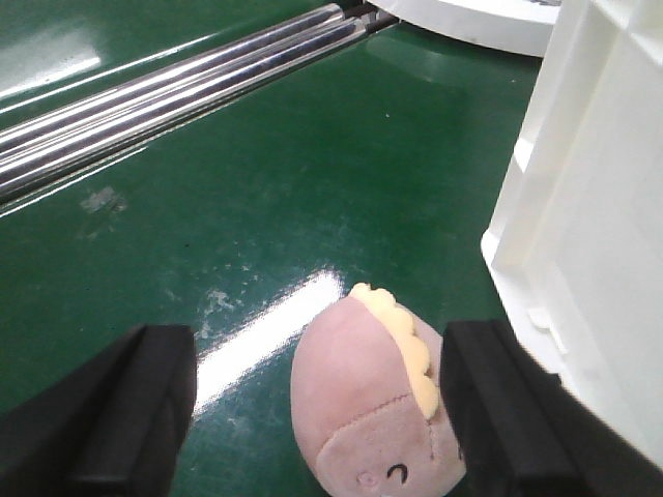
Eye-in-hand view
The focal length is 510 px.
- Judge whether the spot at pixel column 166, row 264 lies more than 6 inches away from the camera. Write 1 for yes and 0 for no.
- 1
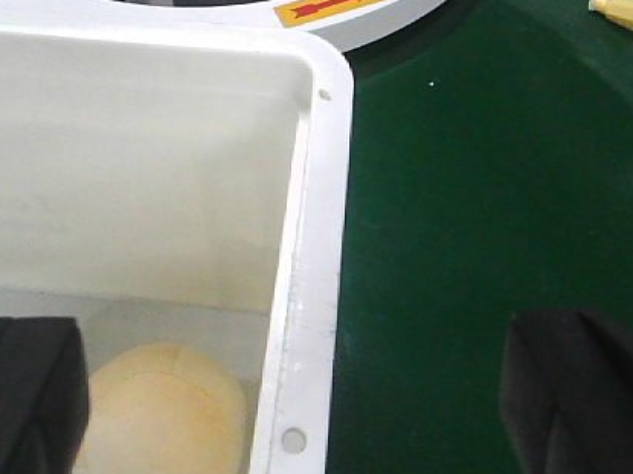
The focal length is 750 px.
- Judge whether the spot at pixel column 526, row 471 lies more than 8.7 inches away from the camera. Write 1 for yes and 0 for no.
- 0
